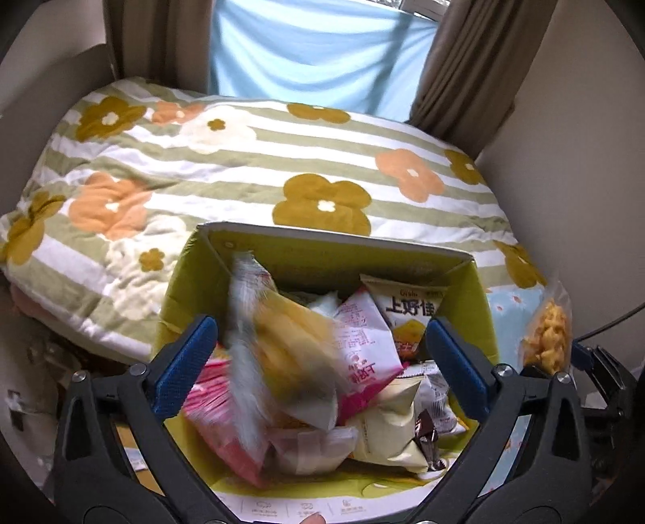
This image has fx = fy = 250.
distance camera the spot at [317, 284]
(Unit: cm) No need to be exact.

About 29 cm.

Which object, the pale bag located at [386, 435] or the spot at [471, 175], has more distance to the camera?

The spot at [471, 175].

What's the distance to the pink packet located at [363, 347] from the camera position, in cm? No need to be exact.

About 20 cm.

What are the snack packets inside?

An open box

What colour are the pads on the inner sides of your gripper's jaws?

The pads are blue.

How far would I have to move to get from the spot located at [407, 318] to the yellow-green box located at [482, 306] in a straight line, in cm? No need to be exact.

About 9 cm.

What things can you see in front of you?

A box of snack packets, a floral striped quilt, curtains, a light blue cloth at the window, and a clear bag of yellowish-brown food

